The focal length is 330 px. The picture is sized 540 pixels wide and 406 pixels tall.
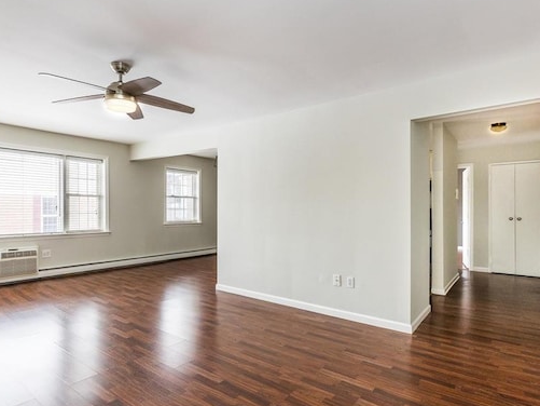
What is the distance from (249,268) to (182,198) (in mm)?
4222

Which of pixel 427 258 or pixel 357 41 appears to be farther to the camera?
pixel 427 258

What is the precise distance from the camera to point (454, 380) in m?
2.36

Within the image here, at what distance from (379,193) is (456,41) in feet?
4.94

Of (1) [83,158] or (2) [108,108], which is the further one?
(1) [83,158]

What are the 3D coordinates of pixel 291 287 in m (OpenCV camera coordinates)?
(0.27, 1.09, 4.19)

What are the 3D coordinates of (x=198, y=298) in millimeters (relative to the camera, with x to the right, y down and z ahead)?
(-995, 1336, 4521)

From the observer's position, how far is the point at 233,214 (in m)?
4.87

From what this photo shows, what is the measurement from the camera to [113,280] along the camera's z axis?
5.63 metres

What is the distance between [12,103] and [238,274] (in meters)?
3.63

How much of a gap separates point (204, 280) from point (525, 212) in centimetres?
584

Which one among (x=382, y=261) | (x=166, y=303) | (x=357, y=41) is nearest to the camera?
(x=357, y=41)

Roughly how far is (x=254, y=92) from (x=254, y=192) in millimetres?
1445

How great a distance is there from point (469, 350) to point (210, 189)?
7.06 m

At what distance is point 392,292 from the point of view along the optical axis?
342cm

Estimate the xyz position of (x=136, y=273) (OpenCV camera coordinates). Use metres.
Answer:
(-2.56, 1.36, 6.20)

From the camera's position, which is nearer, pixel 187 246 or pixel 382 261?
pixel 382 261

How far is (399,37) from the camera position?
8.11 ft

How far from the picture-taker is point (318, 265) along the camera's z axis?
3961 mm

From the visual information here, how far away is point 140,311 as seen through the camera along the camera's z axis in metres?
3.93

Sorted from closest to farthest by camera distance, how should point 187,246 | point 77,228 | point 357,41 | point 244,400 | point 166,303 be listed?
point 244,400 < point 357,41 < point 166,303 < point 77,228 < point 187,246

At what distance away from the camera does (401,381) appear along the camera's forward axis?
2345 mm

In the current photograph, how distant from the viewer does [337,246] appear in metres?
3.81
